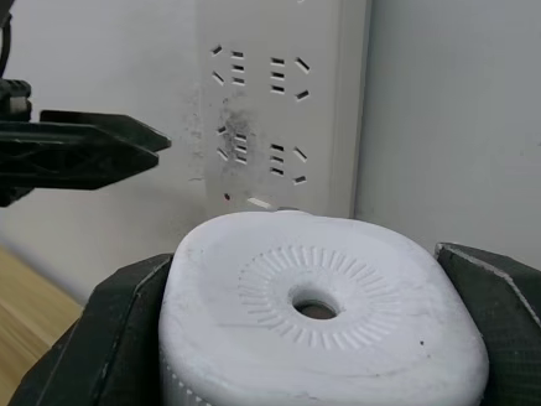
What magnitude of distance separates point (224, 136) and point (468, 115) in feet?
0.37

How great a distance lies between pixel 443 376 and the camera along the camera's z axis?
71 millimetres

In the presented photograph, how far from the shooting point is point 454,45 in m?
0.19

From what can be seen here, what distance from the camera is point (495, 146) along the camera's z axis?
192 millimetres

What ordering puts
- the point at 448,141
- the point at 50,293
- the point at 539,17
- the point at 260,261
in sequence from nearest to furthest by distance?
the point at 260,261, the point at 539,17, the point at 448,141, the point at 50,293

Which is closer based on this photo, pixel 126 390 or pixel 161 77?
pixel 126 390

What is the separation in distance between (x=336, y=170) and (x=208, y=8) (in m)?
0.09

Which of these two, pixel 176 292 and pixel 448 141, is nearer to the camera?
pixel 176 292

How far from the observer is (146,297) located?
8.1 centimetres

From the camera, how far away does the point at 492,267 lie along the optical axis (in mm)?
82

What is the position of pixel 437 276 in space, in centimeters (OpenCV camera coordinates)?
(3.4, 1.5, 9.7)

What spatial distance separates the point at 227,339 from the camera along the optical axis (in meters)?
0.07

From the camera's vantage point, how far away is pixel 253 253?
0.328 feet

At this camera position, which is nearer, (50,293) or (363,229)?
(363,229)

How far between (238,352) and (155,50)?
0.826ft

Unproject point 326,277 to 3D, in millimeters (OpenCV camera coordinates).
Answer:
(11, 15, 96)

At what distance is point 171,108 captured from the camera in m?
0.30

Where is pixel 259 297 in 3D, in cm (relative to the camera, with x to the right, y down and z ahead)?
(-0.2, 1.7, 8.6)

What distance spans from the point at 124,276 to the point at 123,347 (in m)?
0.02

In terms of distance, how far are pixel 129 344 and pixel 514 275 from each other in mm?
61

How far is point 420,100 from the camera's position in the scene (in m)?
0.20

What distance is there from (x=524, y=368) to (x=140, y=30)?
0.913 ft

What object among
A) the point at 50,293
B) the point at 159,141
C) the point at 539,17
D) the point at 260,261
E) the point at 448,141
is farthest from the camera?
the point at 50,293
